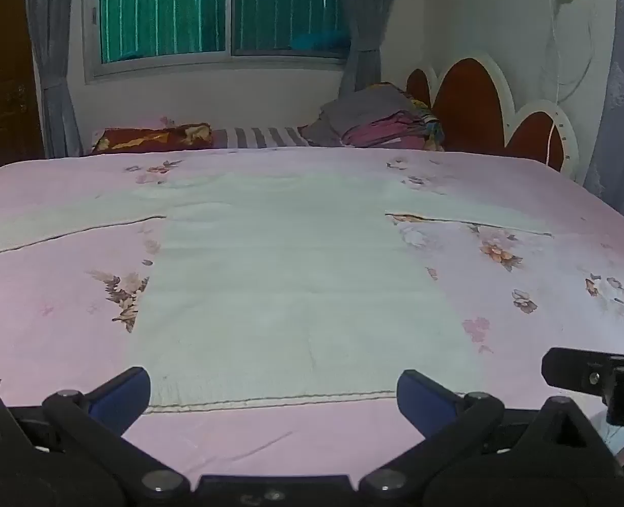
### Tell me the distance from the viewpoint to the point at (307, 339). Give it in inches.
It's 15.5 inches away.

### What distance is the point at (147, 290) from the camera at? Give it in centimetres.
About 43.3 centimetres.

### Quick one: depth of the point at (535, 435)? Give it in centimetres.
6.5 centimetres from the camera.

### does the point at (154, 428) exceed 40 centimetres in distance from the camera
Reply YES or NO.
NO

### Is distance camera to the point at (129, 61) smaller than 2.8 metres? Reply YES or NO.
YES

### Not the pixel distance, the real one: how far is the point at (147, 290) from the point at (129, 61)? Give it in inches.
I get 84.5 inches.

